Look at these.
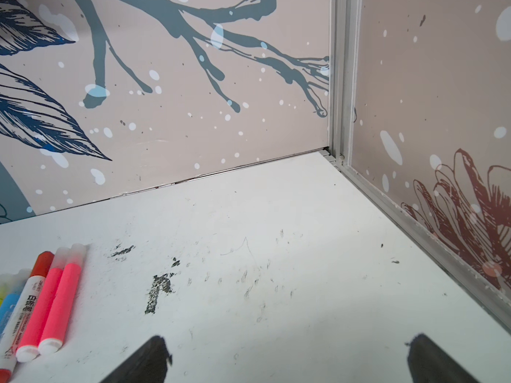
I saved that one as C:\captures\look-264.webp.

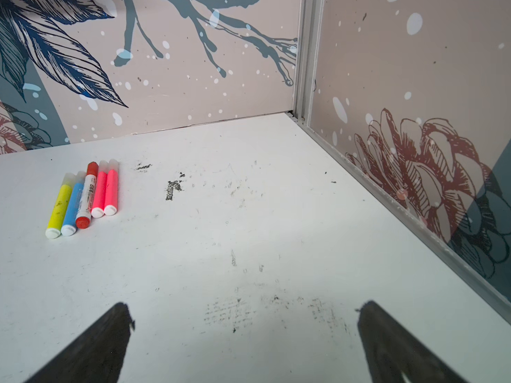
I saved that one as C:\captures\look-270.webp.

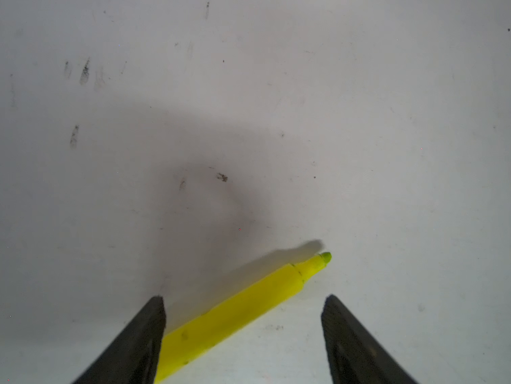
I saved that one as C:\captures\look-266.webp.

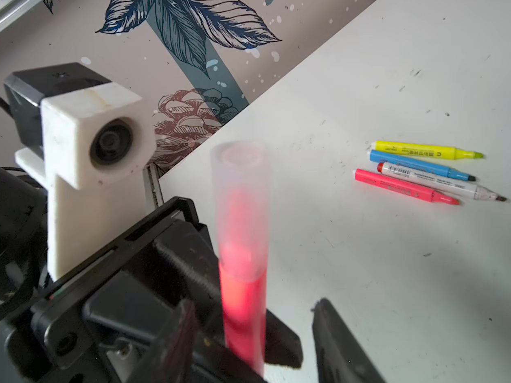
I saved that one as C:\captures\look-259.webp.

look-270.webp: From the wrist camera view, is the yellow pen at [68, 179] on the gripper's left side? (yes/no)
Yes

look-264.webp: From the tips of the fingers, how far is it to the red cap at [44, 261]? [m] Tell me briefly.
0.340 m away.

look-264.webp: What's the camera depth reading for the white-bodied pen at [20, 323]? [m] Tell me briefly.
0.225 m.

